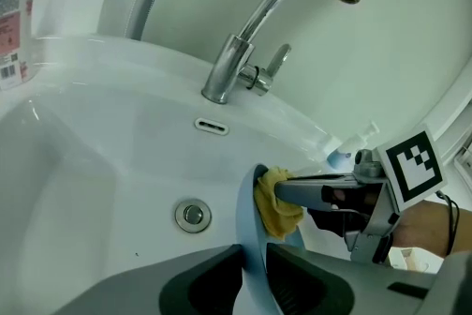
<question>Which is farther out, the yellow cloth at pixel (278, 213) or the drain at pixel (192, 213)?</question>
<answer>The drain.</answer>
<question>Wider than 4.7 in? I mean the drain at pixel (192, 213). (Y/N)</question>
<answer>N.</answer>
